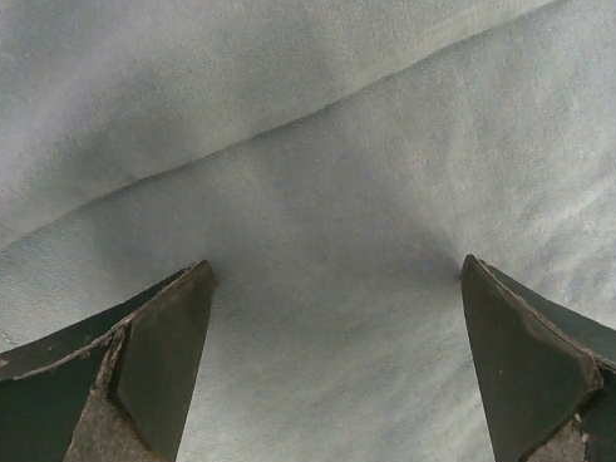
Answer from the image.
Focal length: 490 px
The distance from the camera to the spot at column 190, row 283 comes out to 131 millimetres.
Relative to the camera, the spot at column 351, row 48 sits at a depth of 138 millimetres.
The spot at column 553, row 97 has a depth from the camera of 145 millimetres.
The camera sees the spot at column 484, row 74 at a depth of 142 millimetres.
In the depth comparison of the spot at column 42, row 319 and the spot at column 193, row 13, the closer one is the spot at column 193, row 13.
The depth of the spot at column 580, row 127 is 148 millimetres.
